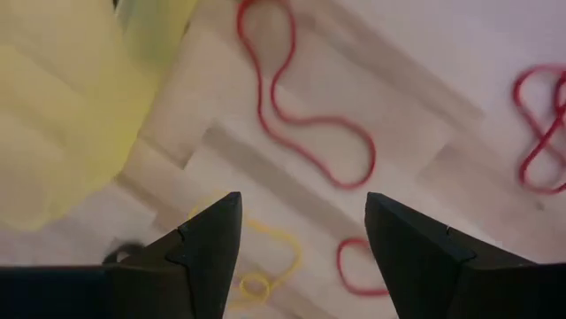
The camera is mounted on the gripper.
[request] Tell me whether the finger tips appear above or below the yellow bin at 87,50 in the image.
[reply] below
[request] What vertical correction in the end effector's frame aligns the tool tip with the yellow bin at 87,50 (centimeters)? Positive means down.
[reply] -5.7
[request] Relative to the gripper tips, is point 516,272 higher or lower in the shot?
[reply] lower
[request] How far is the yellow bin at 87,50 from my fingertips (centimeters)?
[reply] 19.3
